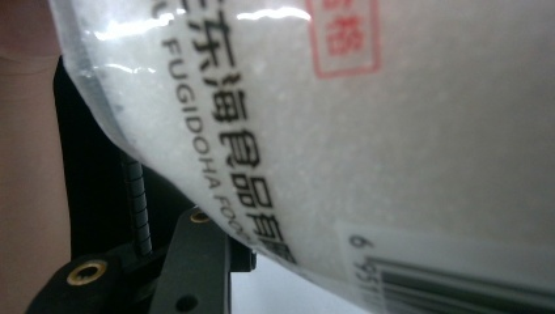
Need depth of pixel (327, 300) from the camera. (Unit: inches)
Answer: I'd say 9 inches.
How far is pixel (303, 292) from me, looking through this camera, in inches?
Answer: It's roughly 9 inches from the lens.
